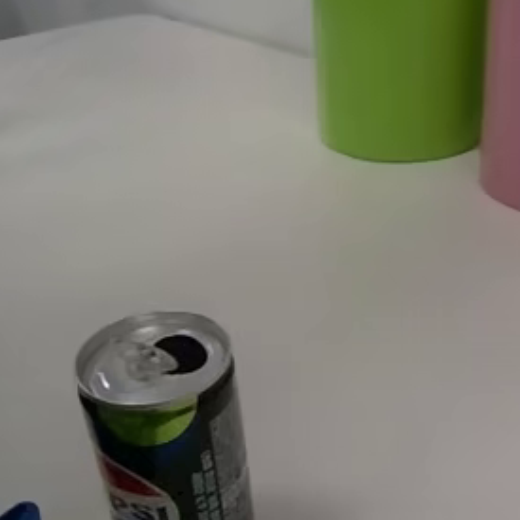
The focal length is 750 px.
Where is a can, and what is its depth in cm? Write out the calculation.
Pixel: (165, 458)
Edges: (102, 469), (244, 449)
Apparent size = sqrt((244 - 102)**2 + (469 - 449)**2) = 143 px
True size ~ 4.9 cm
Depth = focal length * true size / apparent size = 750 * 4.9 / 143 = 25.7 cm
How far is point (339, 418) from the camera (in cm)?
36.9
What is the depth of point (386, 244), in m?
0.513
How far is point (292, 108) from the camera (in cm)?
75.8
